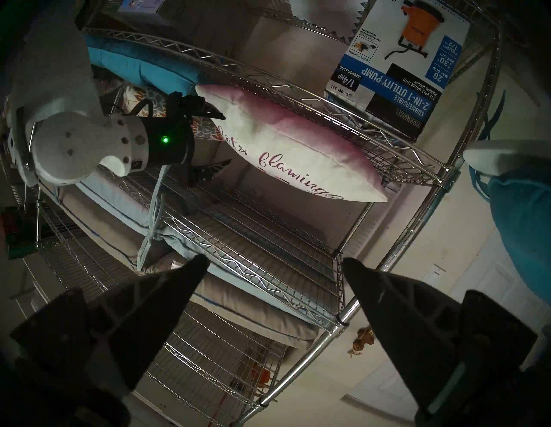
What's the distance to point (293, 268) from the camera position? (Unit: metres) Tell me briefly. In camera coordinates, point (293, 268) has a depth of 0.579 metres.
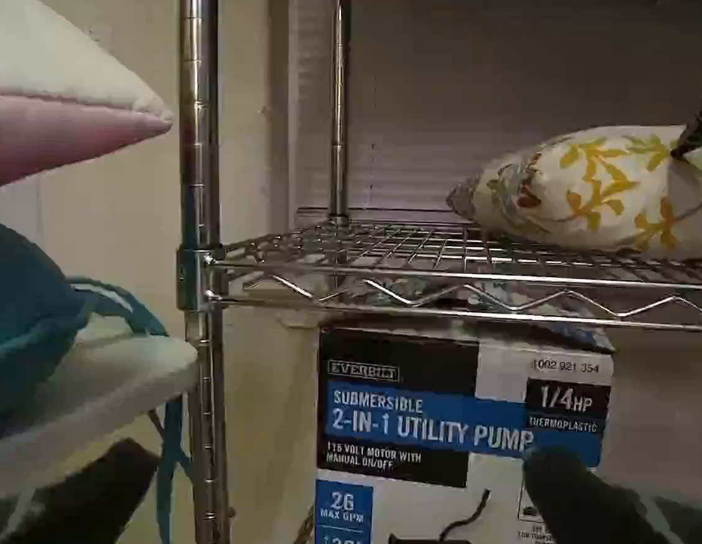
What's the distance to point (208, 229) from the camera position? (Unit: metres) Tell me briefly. In camera coordinates, point (208, 229) has a depth of 0.390 metres.
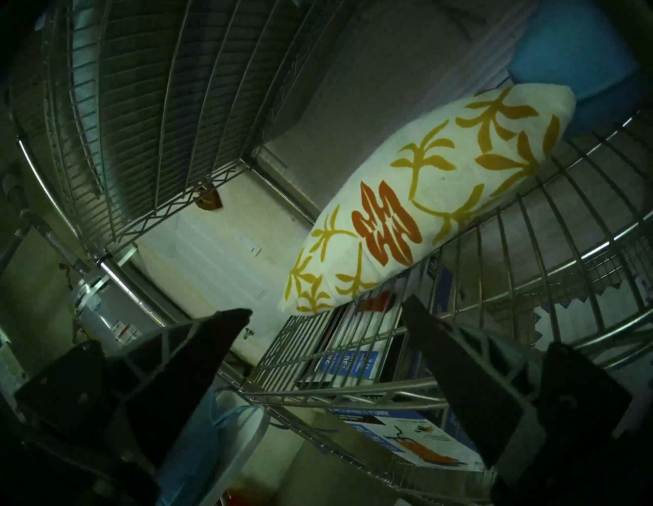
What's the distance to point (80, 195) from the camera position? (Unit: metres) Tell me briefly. In camera coordinates, point (80, 195) has a depth of 0.271 metres.
